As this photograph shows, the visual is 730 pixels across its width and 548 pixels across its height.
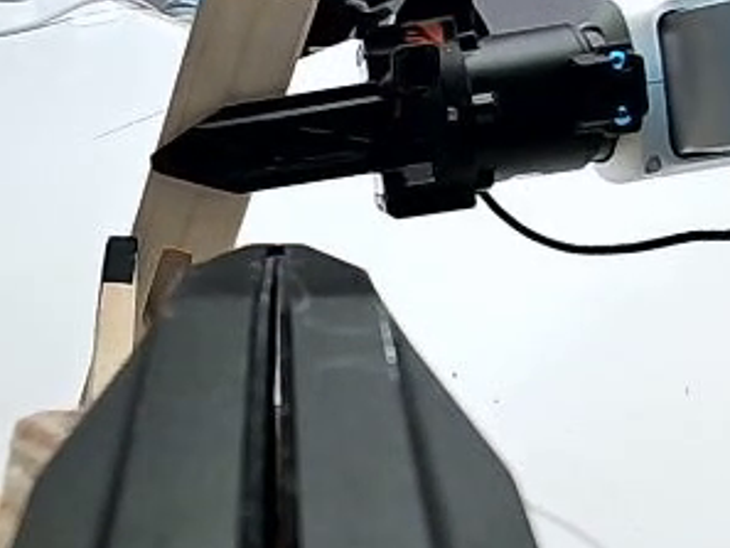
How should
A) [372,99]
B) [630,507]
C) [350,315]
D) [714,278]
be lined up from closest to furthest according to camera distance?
[350,315]
[372,99]
[630,507]
[714,278]

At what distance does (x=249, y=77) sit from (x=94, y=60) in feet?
1.516

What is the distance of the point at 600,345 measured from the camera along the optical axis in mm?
444

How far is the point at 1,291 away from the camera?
0.384 metres

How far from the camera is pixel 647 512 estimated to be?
0.361 meters

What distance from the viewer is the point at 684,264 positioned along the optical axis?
0.523m

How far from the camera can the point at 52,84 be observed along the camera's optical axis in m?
0.575

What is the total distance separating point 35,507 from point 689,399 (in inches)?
16.34

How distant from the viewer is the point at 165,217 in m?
0.246

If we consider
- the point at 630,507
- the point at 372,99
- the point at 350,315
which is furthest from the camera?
the point at 630,507

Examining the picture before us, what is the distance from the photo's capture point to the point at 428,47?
9.07 inches

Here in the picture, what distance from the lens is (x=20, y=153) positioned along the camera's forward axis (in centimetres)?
48.7

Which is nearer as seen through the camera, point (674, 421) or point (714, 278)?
point (674, 421)

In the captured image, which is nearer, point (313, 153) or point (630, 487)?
point (313, 153)

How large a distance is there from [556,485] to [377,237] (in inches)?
7.40

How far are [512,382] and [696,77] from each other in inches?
8.15

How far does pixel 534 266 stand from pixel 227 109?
301 mm

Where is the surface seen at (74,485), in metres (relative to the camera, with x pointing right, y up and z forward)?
(-0.024, -0.018, 0.062)

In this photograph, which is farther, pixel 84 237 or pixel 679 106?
pixel 84 237

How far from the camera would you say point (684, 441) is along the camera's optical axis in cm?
39.9

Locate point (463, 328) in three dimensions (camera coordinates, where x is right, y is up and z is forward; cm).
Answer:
(5.4, -3.0, 43.3)

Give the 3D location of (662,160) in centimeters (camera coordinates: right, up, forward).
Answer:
(9.2, 3.6, 24.6)

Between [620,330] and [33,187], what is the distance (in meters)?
0.371
